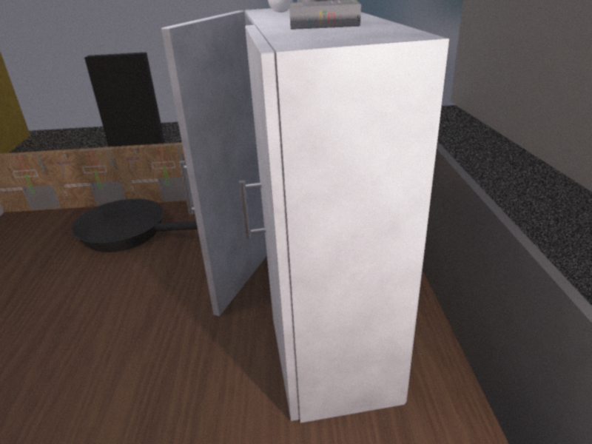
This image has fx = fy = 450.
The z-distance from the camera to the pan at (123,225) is 1.267 m.
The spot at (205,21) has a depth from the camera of 0.724 m.
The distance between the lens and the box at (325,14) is 0.555 m.
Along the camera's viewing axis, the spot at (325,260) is 0.555 m out.
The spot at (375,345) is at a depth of 0.644 m.
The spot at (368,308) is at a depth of 0.606 m.
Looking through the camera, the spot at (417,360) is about 0.801 m away.
